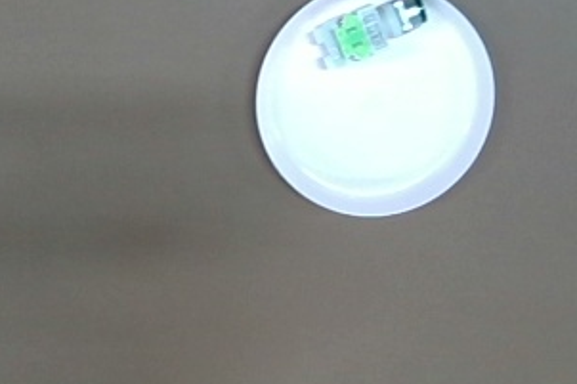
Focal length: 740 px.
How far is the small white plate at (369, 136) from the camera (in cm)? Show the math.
True size ≈ 18.5 cm
Edges: (256, 98), (493, 98)
Size in the image = 493 - 256 = 237 px
Distance = focal length · true size / size in the image = 740 · 18.5 / 237 = 57.8 cm
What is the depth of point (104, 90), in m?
0.590
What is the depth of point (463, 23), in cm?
56.0
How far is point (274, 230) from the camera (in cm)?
61.6
